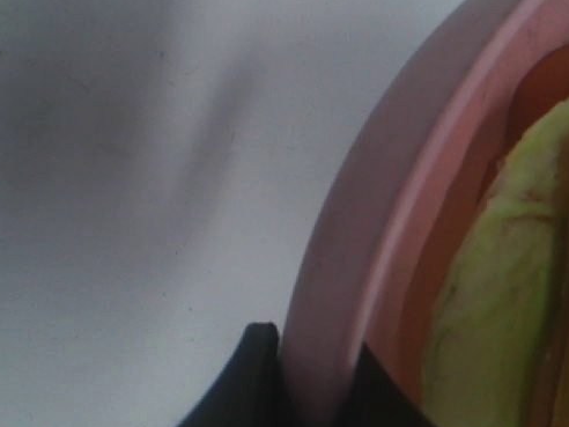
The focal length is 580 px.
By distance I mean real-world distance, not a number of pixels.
> What's the distance between the spot at pixel column 91, row 182 and the spot at pixel column 462, row 372?
About 0.142 m.
> What distance is the spot at pixel column 456, row 319 from the camera at?
About 0.127 m.
> More than 0.036 m between the camera and the spot at pixel column 352, row 351?
Yes.
> Tell me how far into the scene the spot at pixel column 488, row 336 sits, measured from the camera.
About 0.128 m.
> Check which of the spot at pixel column 286, row 24 and the spot at pixel column 462, row 372 is farther from the camera.
The spot at pixel column 286, row 24.
> Find the depth of the spot at pixel column 293, row 411.
About 0.092 m.
> Give the 3D distance separating the spot at pixel column 293, row 411 and the spot at pixel column 488, row 336.
About 0.057 m.
> What's the distance to the spot at pixel column 91, row 182 from the camera position?
About 0.208 m.
